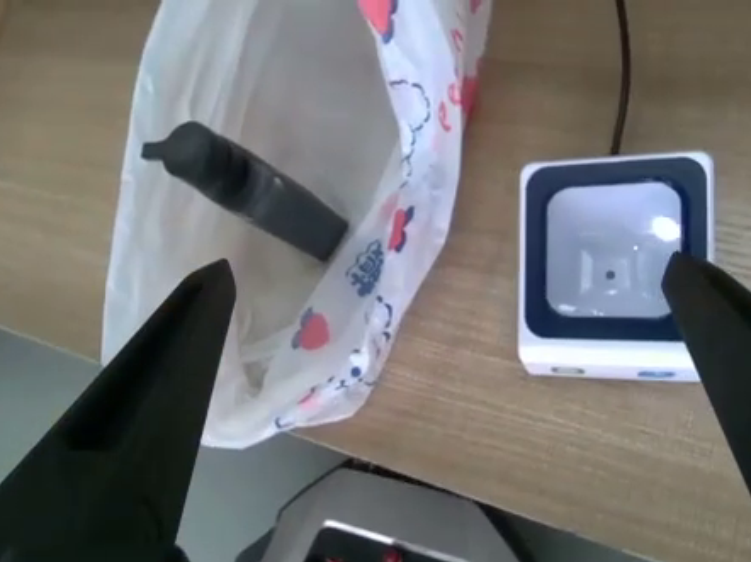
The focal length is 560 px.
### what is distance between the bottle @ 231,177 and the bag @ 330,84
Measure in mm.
About 158 millimetres

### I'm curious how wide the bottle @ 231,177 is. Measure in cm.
About 3.4 centimetres

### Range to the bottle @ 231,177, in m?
About 0.309 metres

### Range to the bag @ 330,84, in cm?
About 42.5 centimetres

